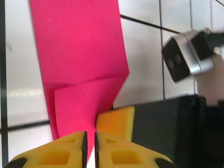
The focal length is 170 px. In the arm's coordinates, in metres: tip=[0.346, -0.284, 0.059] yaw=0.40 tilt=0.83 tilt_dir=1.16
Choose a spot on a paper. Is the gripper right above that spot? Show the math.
Paper: pixel (81, 37)
Where the gripper would land: (50, 124)
Gap right in the image ≈ 0.028 m
Gap up in the image ≈ 0.074 m
Image right, in the arm's axes = (cos(yaw), sin(yaw)) = (cos(0.40), sin(0.40)) = (0.921, 0.389)
Image up, in the arm's axes = (-sin(yaw), cos(yaw)) = (-0.389, 0.921)
Move = gap right × image right + gap up × image up = 0.028 × (0.921, 0.389) + 0.074 × (-0.389, 0.921) = (-0.003, 0.079) m
New position = tip + move = (0.346, -0.284) + (-0.003, 0.079) = (0.343, -0.205) m
Length of the move = √((-0.003)² + 0.079²) = 0.079 m
Lined up (within 0.02 m)? 0.079 ≥ 0.02, so no
